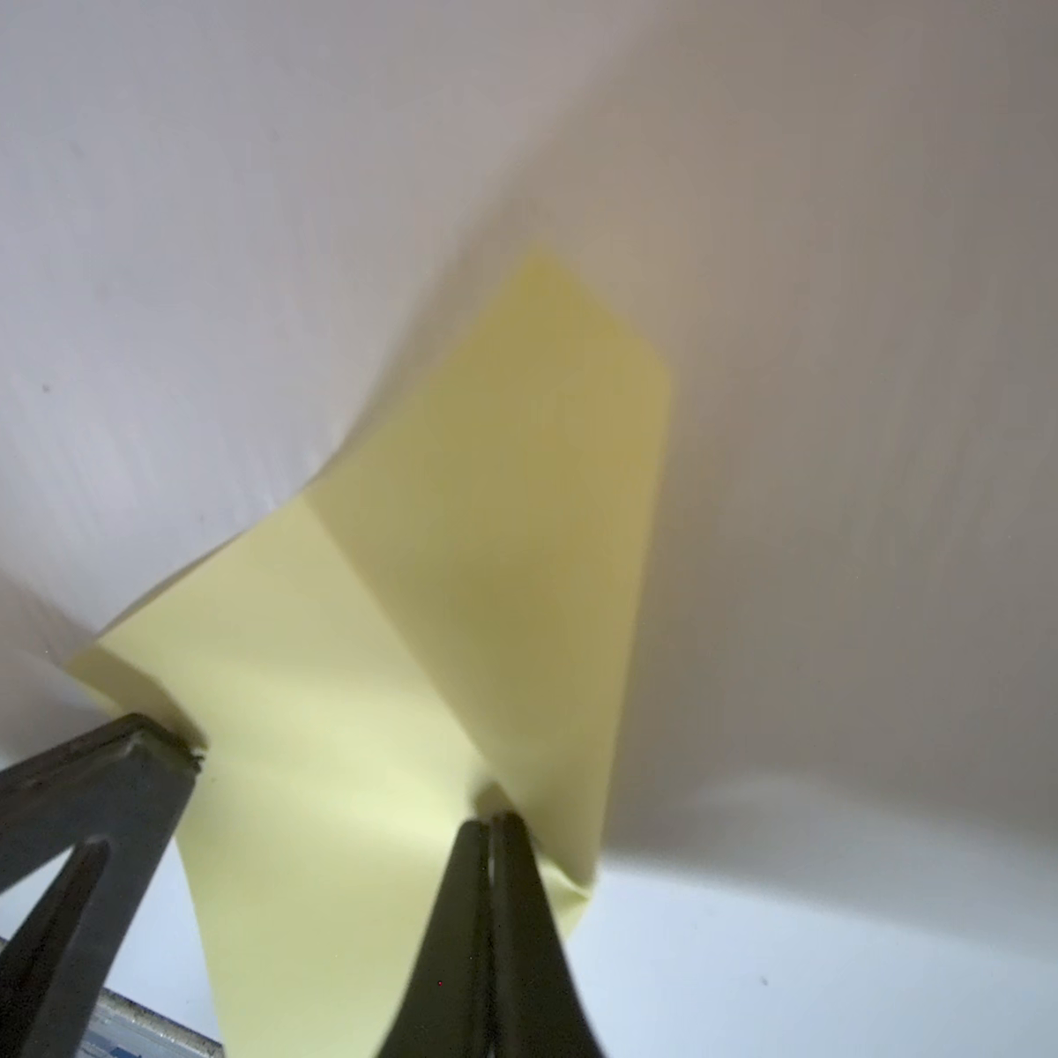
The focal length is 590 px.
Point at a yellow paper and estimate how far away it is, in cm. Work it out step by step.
Position in the image: (386, 655)
Opposite edges: (274, 514), (592, 874)
Span in the image = √((592 − 274)² + (874 − 514)²) = 480 px
Physical span ≈ 6.9 cm
Depth = focal length × physical span / span in the image = 590 × 6.9 / 480 = 8.5 cm
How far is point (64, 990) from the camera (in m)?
0.102
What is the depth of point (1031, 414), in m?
0.045
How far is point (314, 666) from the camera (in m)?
0.085
